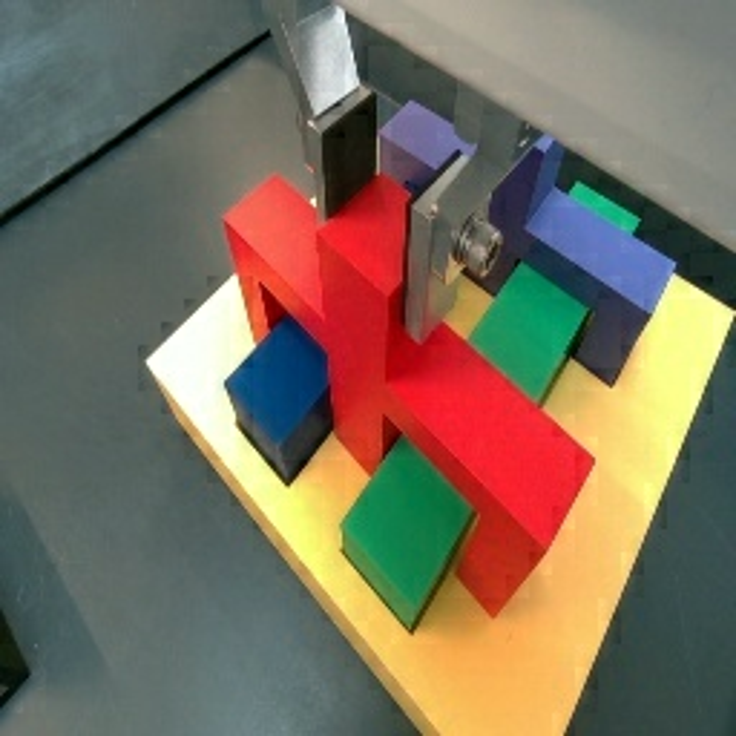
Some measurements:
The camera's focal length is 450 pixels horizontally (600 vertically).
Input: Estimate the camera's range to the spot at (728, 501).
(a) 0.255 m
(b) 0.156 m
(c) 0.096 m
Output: a
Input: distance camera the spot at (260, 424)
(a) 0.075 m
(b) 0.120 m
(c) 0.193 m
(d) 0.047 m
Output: c
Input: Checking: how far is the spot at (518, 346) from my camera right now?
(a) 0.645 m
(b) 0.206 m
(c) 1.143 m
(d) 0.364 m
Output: b
